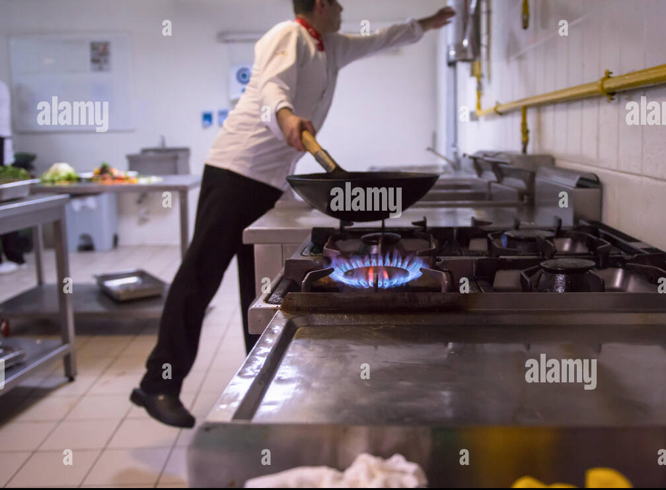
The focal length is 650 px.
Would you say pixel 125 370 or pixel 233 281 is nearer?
pixel 125 370

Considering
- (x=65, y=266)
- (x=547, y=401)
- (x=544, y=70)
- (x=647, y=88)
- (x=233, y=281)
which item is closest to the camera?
(x=547, y=401)

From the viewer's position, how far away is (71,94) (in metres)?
6.04

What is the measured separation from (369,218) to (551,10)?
119 cm

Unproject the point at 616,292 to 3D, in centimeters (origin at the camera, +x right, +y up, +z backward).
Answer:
(39, -7, -88)

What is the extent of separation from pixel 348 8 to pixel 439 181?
12.6 ft

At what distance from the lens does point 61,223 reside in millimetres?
2745

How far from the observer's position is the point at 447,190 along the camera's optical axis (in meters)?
2.25

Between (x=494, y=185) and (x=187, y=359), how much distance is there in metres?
1.18

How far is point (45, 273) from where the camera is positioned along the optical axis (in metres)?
4.99

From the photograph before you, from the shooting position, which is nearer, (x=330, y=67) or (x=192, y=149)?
(x=330, y=67)

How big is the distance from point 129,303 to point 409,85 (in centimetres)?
352

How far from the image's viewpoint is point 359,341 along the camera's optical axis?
0.80 m

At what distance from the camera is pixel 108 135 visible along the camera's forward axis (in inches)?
241

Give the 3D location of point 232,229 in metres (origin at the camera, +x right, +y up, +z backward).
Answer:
(-0.32, 0.05, -2.11)

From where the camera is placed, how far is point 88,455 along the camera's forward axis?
6.75ft

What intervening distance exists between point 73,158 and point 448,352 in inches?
238

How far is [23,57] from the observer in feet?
19.8

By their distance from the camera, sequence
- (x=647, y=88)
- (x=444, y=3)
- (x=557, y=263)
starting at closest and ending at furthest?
(x=557, y=263) → (x=647, y=88) → (x=444, y=3)

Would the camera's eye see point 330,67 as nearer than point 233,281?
Yes

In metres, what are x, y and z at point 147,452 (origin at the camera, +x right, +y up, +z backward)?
(-0.57, -0.64, -2.06)

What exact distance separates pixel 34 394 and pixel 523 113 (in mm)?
2139

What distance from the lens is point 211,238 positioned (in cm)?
208
